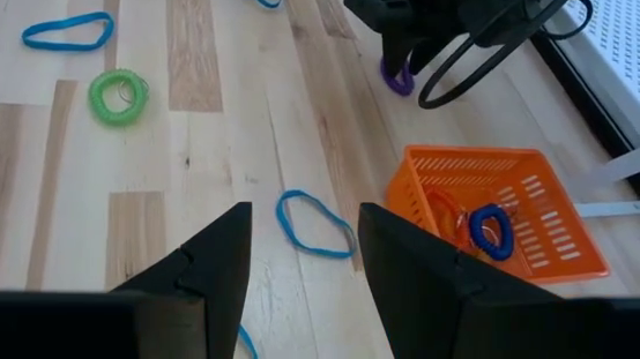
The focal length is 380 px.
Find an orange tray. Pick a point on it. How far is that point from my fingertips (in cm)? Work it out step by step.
Where the fingertips would meet: pixel (307, 218), depth ~ 10.9 cm
Orange tray: pixel (548, 209), depth ~ 32.9 cm
Ahead = object depth - fingertip depth = 32.9 - 10.9 = 22.0 cm
Right of the fingertips ~ 23.4 cm
Down from the fingertips ~ 3.0 cm
Total distance = sqrt(ahead**2 + right**2 + down**2) = sqrt(22.0**2 + 23.4**2 + 3.0**2) = 32.3 cm
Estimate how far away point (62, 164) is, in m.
0.266
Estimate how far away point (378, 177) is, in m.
0.345
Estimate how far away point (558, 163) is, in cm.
43.5
